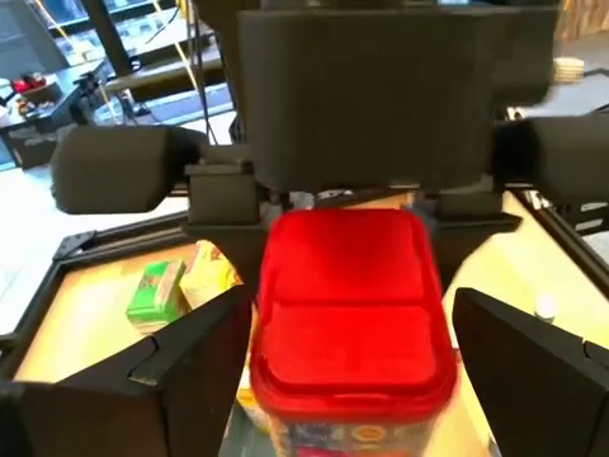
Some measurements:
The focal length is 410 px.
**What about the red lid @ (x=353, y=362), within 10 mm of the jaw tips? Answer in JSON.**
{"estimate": false}

